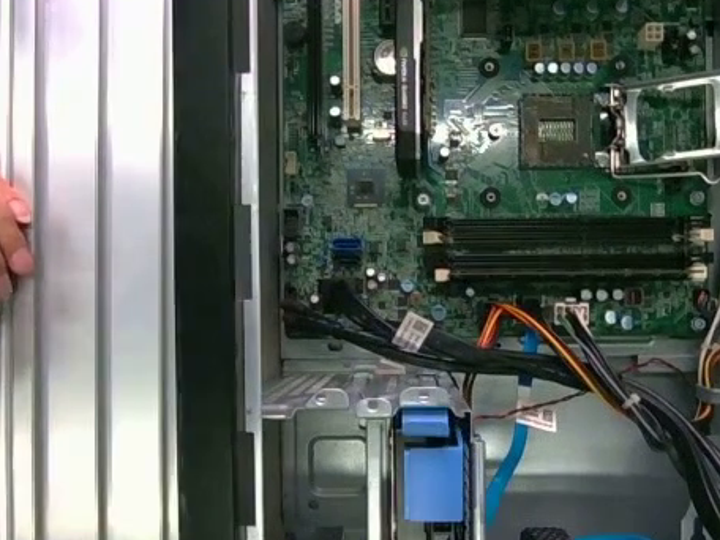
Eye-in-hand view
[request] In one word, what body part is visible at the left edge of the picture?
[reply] Hand
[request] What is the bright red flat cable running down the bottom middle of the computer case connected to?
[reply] The flat cable at the bottom middle is blue, not red, and its upper end leads toward the circuit board.
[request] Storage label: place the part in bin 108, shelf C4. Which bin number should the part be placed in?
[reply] Bin 108
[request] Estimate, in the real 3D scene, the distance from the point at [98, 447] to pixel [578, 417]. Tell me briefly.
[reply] Straight line: 29.3 cm.
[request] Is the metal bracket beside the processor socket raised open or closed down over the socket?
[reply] It is open, swung off to the right of the socket.
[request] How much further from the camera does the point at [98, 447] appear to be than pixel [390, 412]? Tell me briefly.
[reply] 17.0 cm more distance.
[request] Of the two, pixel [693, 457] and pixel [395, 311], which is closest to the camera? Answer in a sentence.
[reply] Pixel [693, 457] is in front.
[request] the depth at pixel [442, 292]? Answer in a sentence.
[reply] Pixel [442, 292] sits about 35.6 cm away.
